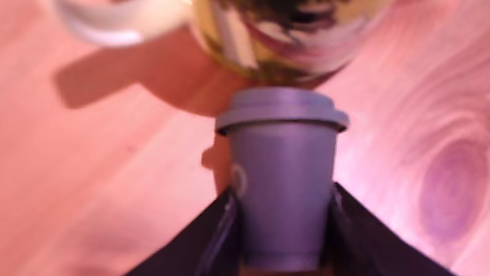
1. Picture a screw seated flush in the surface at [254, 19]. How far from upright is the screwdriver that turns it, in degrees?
86 degrees
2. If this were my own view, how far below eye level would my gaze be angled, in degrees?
73 degrees
